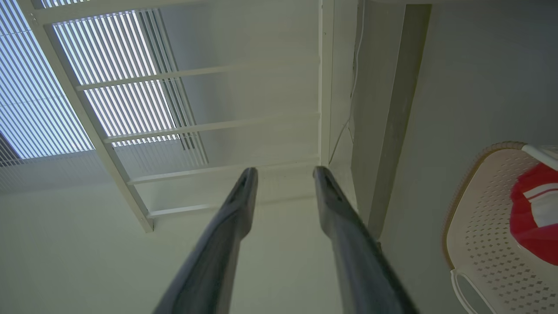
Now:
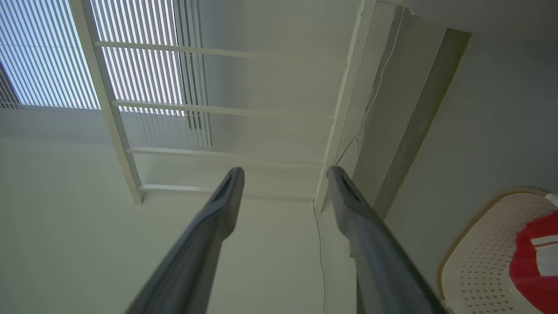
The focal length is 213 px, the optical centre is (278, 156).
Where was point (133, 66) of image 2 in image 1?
[118, 102]
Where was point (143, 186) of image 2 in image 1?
[151, 214]
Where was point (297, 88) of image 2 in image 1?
[280, 90]
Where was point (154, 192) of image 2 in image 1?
[163, 218]
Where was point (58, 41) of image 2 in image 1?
[42, 92]
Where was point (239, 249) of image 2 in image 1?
[255, 257]
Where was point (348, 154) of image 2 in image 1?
[341, 143]
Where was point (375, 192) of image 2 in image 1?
[375, 175]
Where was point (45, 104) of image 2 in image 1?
[43, 154]
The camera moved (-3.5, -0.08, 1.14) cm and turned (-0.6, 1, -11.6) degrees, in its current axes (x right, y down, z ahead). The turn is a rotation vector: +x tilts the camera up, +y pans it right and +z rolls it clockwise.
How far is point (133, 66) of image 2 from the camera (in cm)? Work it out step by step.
In image 1: (118, 102)
Lens distortion: small
With the camera's turn undone = (118, 102) rotated by (0.6, -1, 11.6) degrees = (126, 67)
Parallax in x = 126 - 133 = -7 px, too small to triangulate
Depth by eye ~ 78.4 cm
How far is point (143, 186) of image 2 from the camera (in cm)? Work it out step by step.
In image 1: (151, 214)
Lens distortion: small
With the camera's turn undone = (151, 214) rotated by (0.6, -1, 11.6) degrees = (137, 185)
Parallax in x = 137 - 143 = -6 px, too small to triangulate
Depth by eye ~ 99.3 cm
